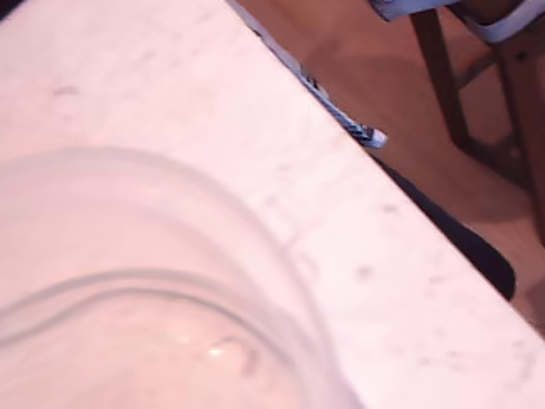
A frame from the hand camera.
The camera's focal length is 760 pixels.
Could you estimate how far the counter located at (210, 54) is from the camera? [inches] Tell me briefly.
Maybe 13.9 inches.
farther from camera: point (497, 141) or the lid located at (93, 372)? Tell me briefly.
Probably point (497, 141).
Kindly provide the distance between point (497, 141) and the counter located at (210, 54). [inches] Tell me briefly.
39.7 inches
Am I right that point (67, 136) is closer to the camera than point (314, 324), or not?
no
How far does the camera sit from point (302, 248)? [inches] Tell me briefly.
Maybe 10.1 inches.
What's the camera's distance to point (186, 191)? [inches] Answer in a sentence.
I'd say 12.0 inches.
Which lies at the greater depth: point (140, 46) or point (31, 258)? Answer in a sentence.
The more distant is point (140, 46).
